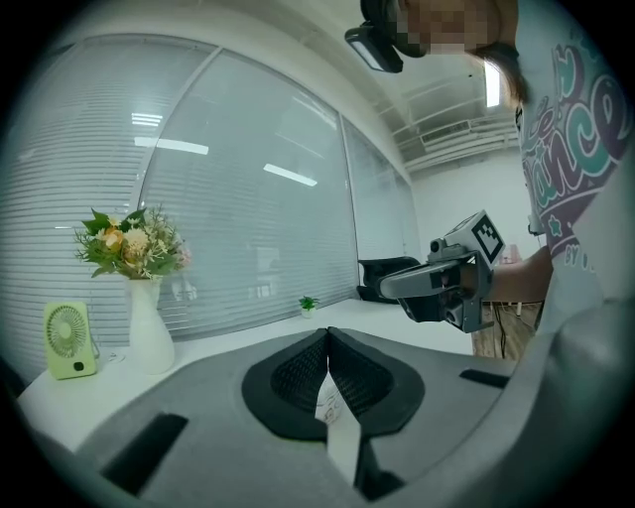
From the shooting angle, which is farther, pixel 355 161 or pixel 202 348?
pixel 355 161

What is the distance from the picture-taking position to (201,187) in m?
0.406

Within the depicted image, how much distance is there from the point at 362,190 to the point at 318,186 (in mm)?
494

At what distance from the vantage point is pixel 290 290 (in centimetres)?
62.4

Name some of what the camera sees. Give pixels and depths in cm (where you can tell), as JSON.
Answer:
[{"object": "small green fan", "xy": [69, 340]}, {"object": "tiny potted plant", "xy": [310, 306], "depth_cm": 57.5}]

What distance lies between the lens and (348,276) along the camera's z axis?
2.966 feet

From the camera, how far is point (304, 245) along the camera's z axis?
2.275 feet

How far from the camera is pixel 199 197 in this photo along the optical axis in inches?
15.86

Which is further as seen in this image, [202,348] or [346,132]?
[346,132]

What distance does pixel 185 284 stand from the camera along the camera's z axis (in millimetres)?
361

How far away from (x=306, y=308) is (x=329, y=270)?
282 millimetres

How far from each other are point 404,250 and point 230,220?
1.838 meters

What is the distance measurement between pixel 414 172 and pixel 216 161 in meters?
3.476

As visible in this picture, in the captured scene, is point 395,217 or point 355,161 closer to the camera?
point 355,161

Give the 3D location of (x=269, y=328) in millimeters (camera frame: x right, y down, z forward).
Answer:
(-181, 257, 471)

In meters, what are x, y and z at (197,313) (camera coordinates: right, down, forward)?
(-0.391, 0.185, 0.376)

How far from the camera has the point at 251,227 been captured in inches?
20.88

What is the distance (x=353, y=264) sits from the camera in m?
0.949
